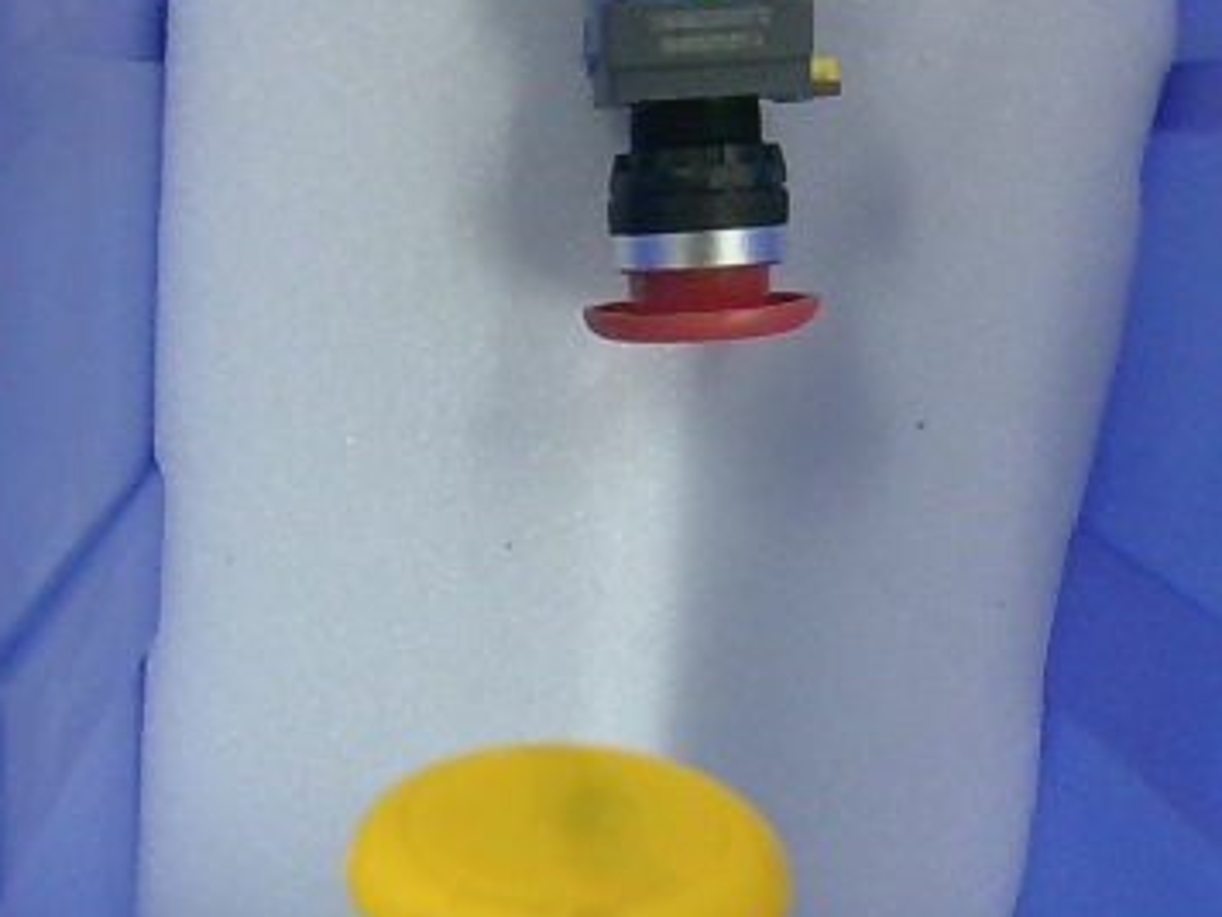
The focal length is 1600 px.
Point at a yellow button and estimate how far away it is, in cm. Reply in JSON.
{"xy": [544, 874], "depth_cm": 14.3}
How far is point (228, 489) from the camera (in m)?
0.293
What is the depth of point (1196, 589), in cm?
25.8
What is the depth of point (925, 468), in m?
0.292
